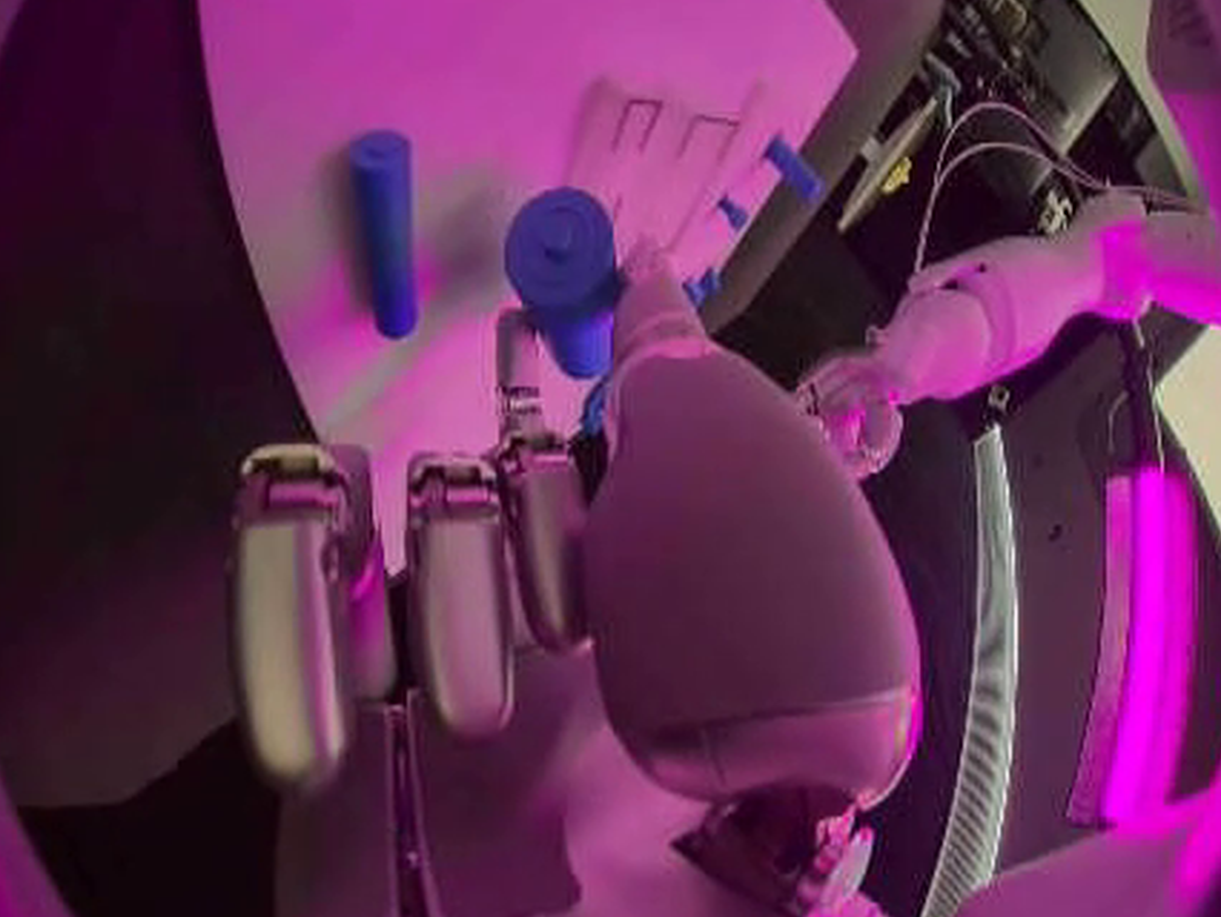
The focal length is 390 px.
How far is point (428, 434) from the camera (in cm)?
18.6
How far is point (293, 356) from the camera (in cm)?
9.5
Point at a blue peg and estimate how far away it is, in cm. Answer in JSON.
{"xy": [382, 230], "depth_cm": 7.7}
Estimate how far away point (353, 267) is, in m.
0.09
